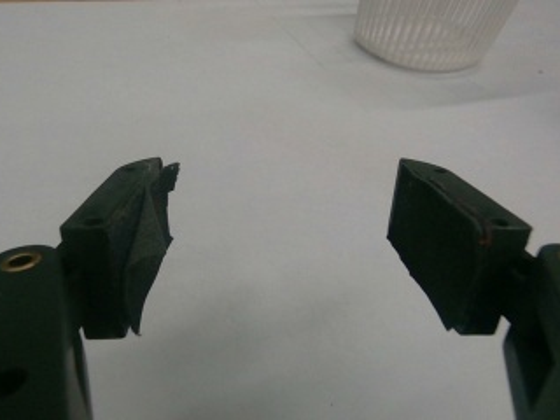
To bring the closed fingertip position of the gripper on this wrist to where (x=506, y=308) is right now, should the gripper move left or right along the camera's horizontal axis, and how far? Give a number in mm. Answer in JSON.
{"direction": "right", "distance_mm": 47}

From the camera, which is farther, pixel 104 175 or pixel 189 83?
pixel 189 83

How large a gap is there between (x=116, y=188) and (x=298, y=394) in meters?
0.100

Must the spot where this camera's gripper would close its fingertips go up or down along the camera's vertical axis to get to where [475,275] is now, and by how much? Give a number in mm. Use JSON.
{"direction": "down", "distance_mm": 18}

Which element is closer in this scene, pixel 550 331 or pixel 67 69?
pixel 550 331

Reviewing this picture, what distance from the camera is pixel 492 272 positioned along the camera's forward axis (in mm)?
78

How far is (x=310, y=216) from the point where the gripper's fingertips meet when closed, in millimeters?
93

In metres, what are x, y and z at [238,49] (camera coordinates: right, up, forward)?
(-0.035, 0.135, 0.318)

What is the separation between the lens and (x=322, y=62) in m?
0.322

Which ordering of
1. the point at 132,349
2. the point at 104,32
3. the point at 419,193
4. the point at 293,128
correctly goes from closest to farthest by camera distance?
the point at 419,193
the point at 132,349
the point at 293,128
the point at 104,32

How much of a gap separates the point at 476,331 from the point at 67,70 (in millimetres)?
292

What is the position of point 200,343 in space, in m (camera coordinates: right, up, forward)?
(-0.031, -0.052, 0.145)

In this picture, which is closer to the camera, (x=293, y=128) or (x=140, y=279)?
(x=140, y=279)

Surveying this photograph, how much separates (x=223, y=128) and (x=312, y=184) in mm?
70

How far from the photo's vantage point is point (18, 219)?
0.171 metres

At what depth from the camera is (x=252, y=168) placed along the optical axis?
8.59 inches

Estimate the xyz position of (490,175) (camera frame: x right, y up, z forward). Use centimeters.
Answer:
(13.2, 2.1, 24.5)

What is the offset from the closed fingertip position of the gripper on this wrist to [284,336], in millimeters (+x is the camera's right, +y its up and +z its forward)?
(2, -55, 44)

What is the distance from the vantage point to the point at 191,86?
27.0 cm

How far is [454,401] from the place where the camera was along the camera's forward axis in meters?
0.145

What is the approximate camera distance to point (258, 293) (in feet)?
0.538

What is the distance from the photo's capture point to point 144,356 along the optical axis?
0.455ft

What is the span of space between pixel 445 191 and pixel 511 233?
1.7cm

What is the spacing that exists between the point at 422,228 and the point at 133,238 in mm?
68

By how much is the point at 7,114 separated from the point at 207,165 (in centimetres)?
12.8

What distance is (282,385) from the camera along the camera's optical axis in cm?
13.9

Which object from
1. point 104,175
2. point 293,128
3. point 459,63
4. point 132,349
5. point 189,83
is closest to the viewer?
point 132,349
